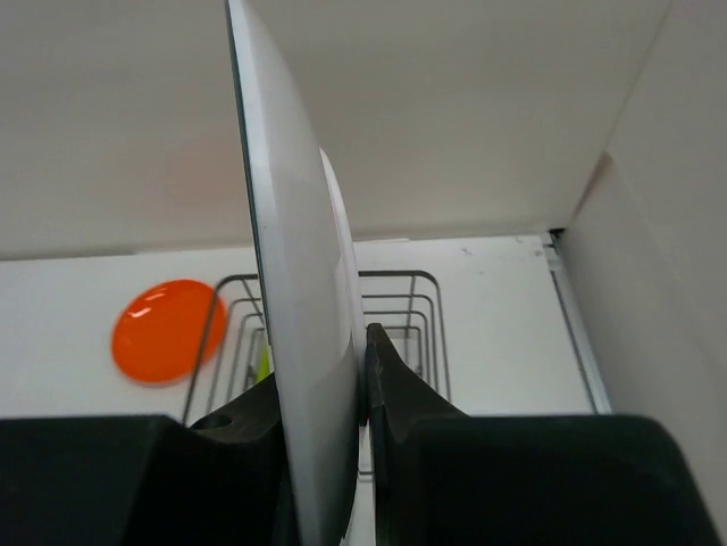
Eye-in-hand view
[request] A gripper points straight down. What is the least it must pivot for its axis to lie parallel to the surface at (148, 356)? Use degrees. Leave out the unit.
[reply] 88
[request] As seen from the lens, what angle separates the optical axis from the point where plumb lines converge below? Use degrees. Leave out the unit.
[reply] 36
